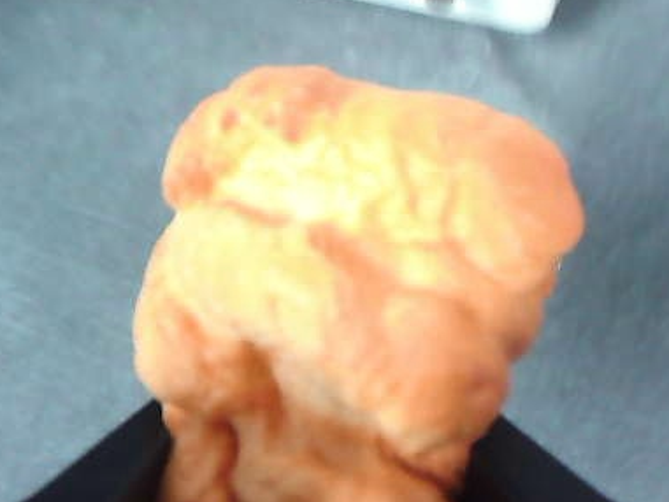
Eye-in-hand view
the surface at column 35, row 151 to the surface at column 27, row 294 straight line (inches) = 2.5
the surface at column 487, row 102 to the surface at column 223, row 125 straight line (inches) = 9.0
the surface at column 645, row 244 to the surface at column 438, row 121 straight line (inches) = 8.4
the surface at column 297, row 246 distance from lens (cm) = 8.7
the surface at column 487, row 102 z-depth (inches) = 12.1
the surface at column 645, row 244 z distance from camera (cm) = 28.4
